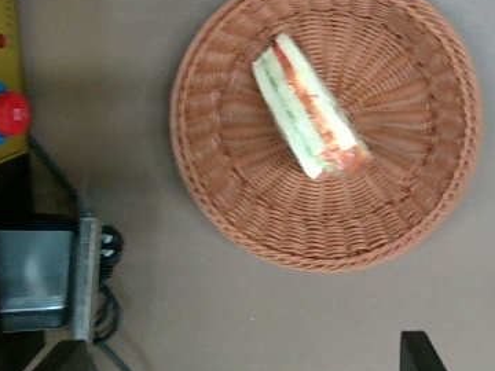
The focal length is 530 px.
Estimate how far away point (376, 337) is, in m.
0.618
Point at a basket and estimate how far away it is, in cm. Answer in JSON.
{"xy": [384, 51], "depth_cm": 52.8}
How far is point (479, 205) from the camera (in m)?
0.581
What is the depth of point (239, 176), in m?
0.560
